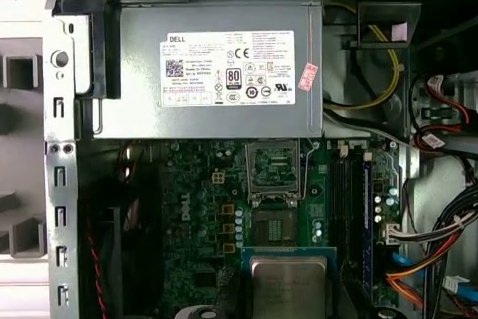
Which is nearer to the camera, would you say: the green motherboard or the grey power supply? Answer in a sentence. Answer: It looks like the grey power supply is nearer.
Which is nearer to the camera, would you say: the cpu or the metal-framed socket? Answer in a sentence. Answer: It looks like the cpu is nearer.
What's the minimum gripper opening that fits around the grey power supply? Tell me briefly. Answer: 79 millimetres or so.
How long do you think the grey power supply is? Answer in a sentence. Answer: It comes to about 115 millimetres.
